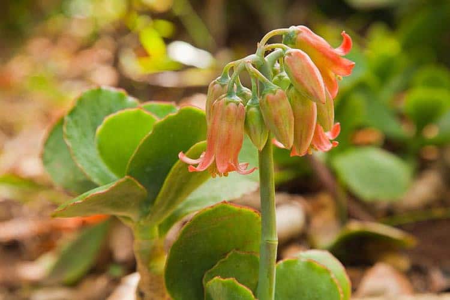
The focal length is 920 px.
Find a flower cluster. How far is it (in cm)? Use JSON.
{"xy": [276, 100], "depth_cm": 44.0}
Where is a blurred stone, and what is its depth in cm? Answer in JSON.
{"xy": [384, 282], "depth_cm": 72.8}
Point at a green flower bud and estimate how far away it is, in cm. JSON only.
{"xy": [302, 121], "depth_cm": 45.4}
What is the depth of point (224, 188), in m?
0.55
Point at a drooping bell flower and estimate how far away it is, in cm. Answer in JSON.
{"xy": [222, 140], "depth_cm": 45.1}
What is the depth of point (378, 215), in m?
0.92
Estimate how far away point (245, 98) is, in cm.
46.3
